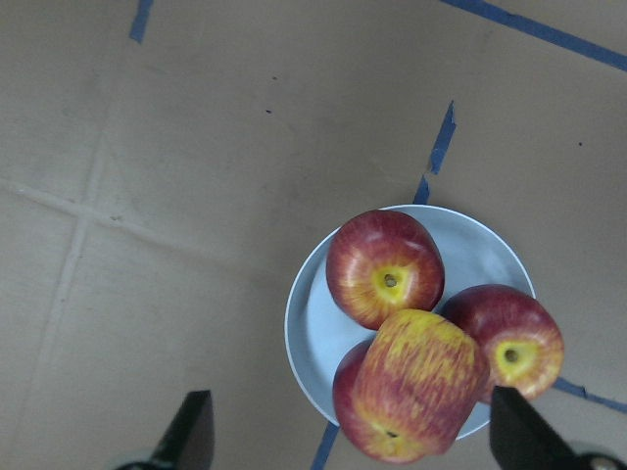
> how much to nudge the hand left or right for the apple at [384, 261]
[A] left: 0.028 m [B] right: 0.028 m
[B] right: 0.028 m
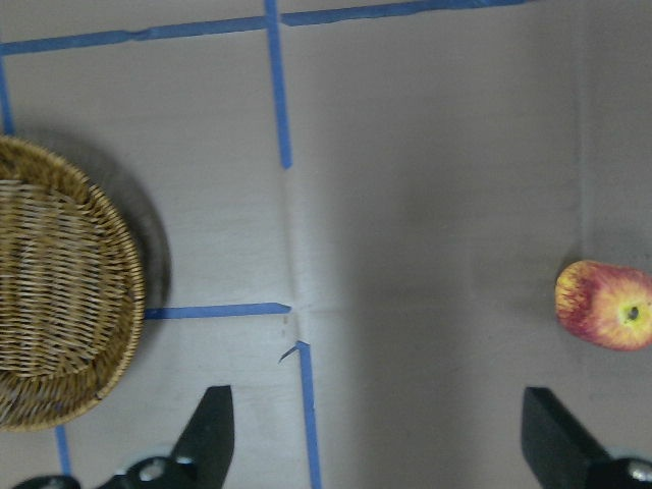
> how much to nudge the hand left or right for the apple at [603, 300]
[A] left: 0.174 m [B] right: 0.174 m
[B] right: 0.174 m
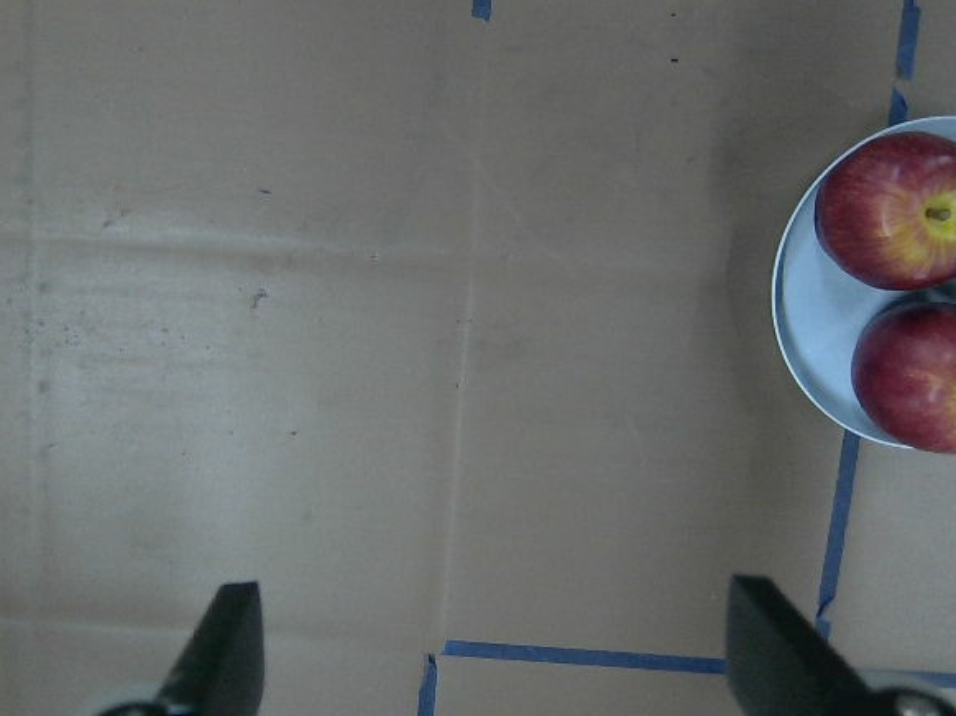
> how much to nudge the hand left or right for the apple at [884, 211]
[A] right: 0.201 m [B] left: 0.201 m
[A] right: 0.201 m
